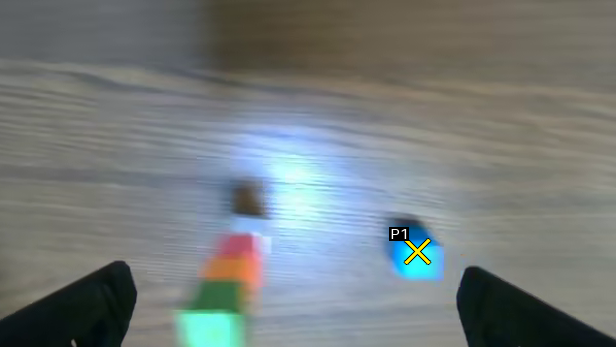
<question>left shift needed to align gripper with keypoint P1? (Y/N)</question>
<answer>N</answer>
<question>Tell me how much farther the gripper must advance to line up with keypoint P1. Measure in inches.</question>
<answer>4.2</answer>
